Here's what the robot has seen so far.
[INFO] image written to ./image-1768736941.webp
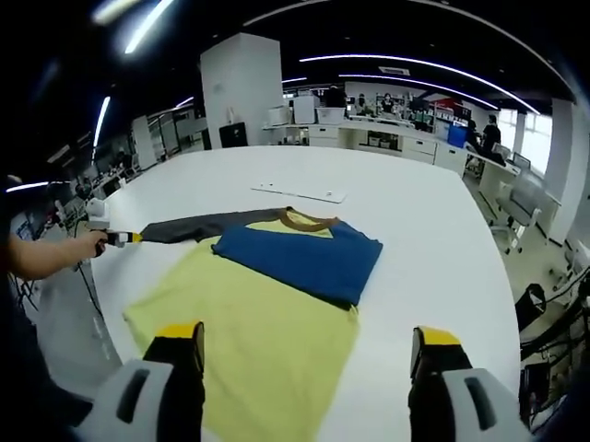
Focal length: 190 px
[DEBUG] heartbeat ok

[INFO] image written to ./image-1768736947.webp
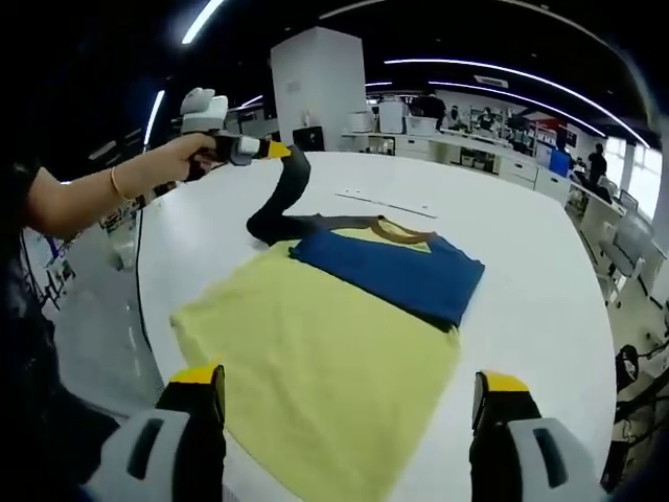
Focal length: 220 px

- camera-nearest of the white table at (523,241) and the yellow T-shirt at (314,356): the yellow T-shirt
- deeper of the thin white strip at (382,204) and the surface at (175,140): the thin white strip at (382,204)
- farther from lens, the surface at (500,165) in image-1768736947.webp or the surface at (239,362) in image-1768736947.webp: the surface at (500,165) in image-1768736947.webp
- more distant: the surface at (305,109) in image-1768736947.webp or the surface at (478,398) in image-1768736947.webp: the surface at (305,109) in image-1768736947.webp
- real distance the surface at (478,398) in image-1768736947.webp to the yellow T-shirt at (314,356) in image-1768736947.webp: 0.182 m
